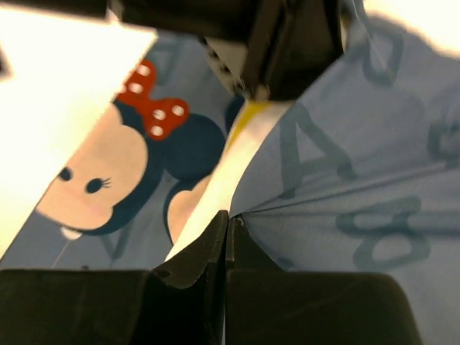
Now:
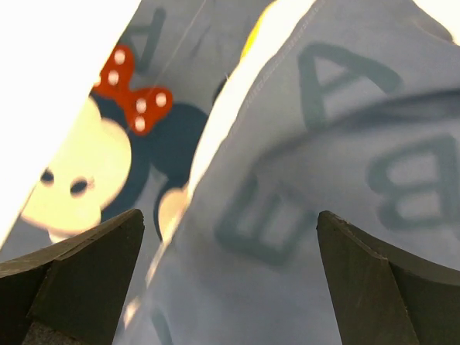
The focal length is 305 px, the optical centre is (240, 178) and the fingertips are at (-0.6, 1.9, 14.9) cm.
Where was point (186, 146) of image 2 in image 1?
[197, 153]
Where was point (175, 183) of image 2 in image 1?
[185, 185]
